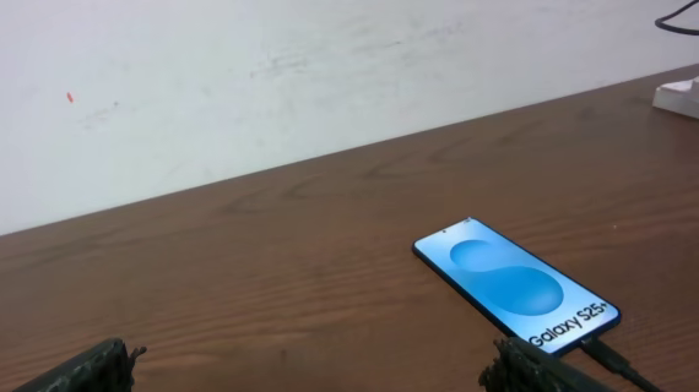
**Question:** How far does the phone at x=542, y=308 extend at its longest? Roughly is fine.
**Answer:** 0.15 meters

